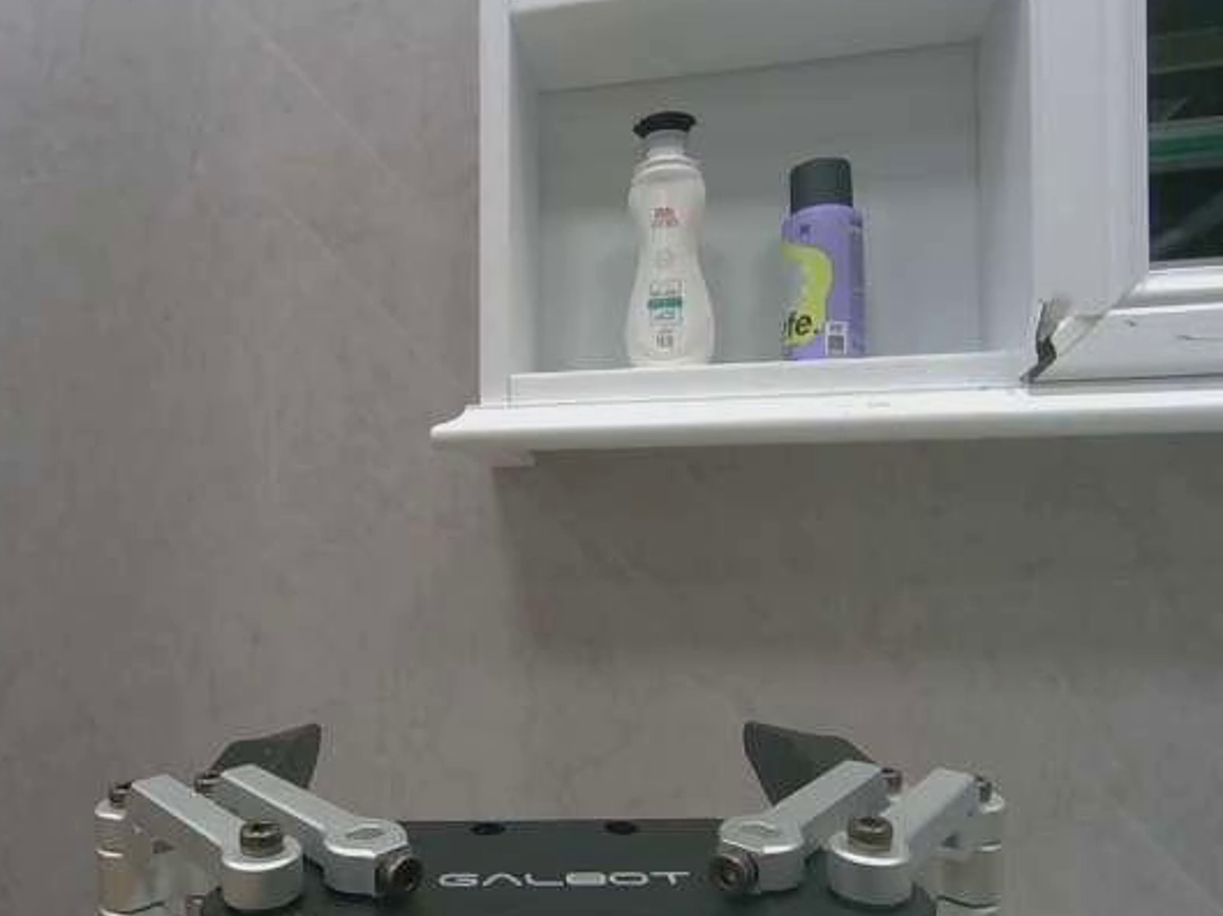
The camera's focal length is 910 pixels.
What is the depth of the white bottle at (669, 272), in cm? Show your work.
Actual size ≈ 14.1 cm
Edges: (669, 112), (669, 364)
Size in the image = 364 - 112 = 252 px
Distance = focal length · actual size / size in the image = 910 · 14.1 / 252 = 50.9 cm
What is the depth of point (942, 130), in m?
0.533
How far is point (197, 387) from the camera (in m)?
0.658
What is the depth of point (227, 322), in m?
0.653
